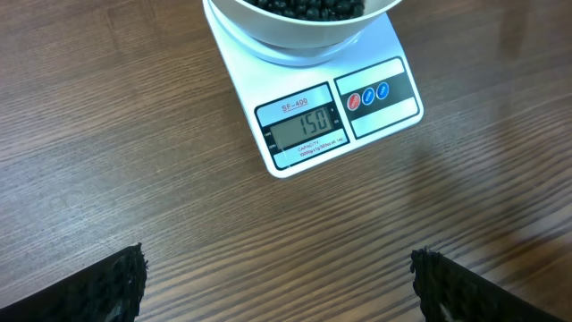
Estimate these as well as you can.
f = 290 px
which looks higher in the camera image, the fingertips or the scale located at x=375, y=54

the scale located at x=375, y=54

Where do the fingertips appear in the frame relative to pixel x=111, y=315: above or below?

above

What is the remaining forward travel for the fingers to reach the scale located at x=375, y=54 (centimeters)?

19.7

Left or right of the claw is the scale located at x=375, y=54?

right

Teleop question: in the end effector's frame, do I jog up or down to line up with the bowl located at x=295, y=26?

up

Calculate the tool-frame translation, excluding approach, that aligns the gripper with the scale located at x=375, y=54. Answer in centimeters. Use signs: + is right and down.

(7.8, -4.6)

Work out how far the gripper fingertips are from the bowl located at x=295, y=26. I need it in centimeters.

12.9

